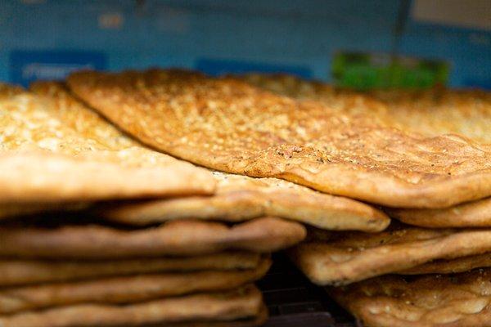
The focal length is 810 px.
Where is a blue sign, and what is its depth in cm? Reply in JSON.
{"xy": [247, 68], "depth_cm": 98.5}
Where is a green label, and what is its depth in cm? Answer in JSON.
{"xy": [387, 71], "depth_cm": 104.2}
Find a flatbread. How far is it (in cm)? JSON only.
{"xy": [252, 206], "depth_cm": 59.2}
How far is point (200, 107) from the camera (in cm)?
81.5
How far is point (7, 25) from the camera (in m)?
0.863
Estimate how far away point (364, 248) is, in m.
0.632
